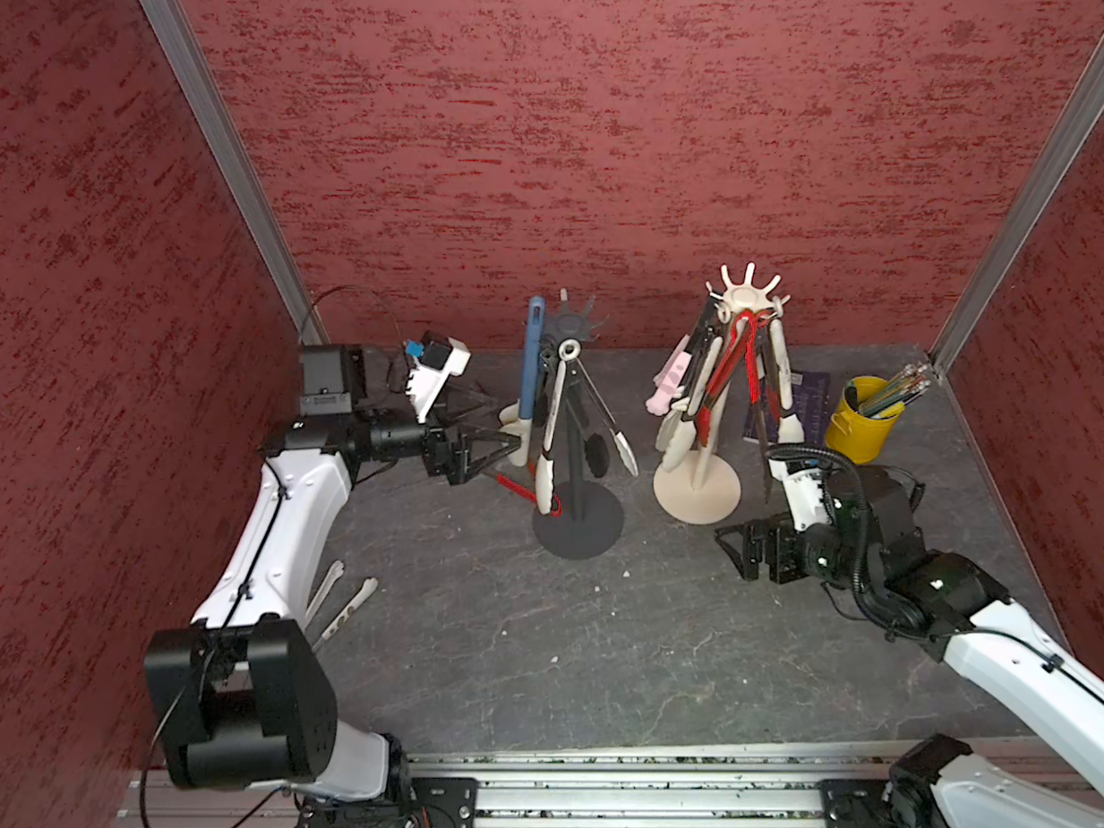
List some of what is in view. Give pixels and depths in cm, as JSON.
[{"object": "scalloped steel serving tongs", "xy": [678, 428], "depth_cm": 82.2}, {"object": "red looped long steel tongs", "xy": [757, 322], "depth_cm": 72.3}, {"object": "small red silicone tongs", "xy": [749, 319], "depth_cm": 70.4}, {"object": "pink handled tweezers tongs", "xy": [668, 384], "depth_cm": 80.0}, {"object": "purple book", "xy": [812, 395], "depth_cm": 116.0}, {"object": "cream utensil rack stand", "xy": [697, 489], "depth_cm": 103.8}]
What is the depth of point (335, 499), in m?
0.570
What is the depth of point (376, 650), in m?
0.883
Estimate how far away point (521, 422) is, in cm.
80.4
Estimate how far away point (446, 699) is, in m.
0.840
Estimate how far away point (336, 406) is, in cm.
64.6
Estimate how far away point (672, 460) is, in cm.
86.2
